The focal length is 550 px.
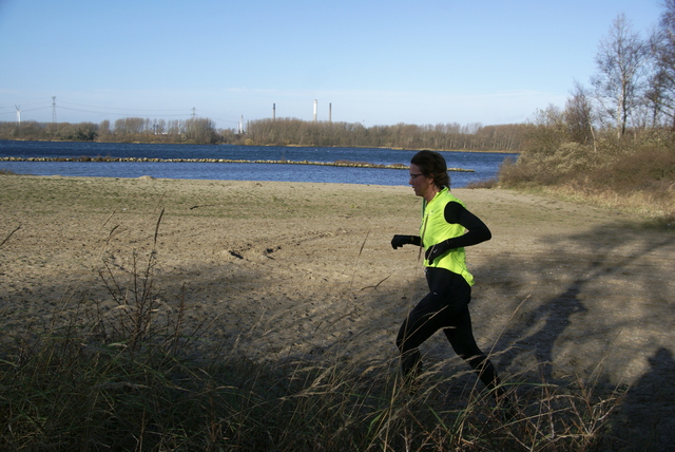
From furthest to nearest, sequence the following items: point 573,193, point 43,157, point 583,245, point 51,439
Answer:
point 43,157
point 573,193
point 583,245
point 51,439

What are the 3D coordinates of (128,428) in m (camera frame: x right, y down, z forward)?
(-1.07, 1.03, 2.83)

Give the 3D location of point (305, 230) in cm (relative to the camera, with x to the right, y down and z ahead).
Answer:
(-70, 10, 1207)

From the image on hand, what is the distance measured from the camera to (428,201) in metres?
3.90

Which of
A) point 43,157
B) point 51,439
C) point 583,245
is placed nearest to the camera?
point 51,439

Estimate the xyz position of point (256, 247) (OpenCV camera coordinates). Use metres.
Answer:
(-1.42, 0.38, 9.74)

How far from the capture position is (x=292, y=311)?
6113 mm

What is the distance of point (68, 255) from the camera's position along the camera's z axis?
8.16 metres

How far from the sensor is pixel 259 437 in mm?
2945

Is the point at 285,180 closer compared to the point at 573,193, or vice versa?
the point at 573,193

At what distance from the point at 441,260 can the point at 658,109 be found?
28015 millimetres

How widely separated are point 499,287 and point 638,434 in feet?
14.1

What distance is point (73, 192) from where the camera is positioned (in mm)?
17109

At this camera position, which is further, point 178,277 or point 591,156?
point 591,156

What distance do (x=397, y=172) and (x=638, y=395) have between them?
55.3 meters

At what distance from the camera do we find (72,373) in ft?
9.68

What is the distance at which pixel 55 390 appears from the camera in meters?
2.78

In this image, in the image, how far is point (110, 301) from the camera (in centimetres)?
587

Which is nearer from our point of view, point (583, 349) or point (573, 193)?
point (583, 349)

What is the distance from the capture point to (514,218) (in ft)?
54.3

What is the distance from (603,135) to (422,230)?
108 feet

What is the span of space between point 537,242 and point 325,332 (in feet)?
26.2

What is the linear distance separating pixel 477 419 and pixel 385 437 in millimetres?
588
